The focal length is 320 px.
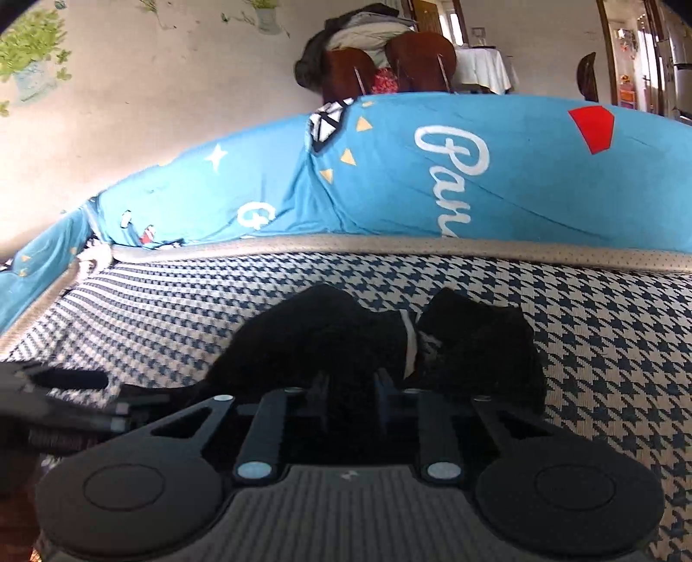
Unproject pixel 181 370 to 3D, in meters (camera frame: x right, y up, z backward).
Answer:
(-0.169, -0.070, -0.287)

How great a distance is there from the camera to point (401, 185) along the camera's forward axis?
0.351 meters

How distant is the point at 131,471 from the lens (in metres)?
0.047

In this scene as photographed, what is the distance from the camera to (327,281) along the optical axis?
0.343 m

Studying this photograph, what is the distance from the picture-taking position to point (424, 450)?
0.062m

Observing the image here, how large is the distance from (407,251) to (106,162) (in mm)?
1163

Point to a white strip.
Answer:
(409, 342)

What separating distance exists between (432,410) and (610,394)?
0.182 metres

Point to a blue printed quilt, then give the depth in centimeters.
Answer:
(476,173), 31.0 centimeters

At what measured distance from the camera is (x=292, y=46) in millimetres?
1359

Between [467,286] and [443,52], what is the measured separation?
1431mm

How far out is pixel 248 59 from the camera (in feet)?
3.906

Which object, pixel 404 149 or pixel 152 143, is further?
pixel 152 143

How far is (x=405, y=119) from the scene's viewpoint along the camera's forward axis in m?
0.322

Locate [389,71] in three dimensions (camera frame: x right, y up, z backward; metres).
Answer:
(0.206, 1.169, -1.334)

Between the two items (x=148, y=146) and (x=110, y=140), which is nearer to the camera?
(x=110, y=140)

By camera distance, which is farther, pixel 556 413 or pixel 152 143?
pixel 152 143

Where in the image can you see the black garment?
(346,337)

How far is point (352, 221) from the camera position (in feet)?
1.287

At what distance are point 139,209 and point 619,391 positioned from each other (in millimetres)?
803
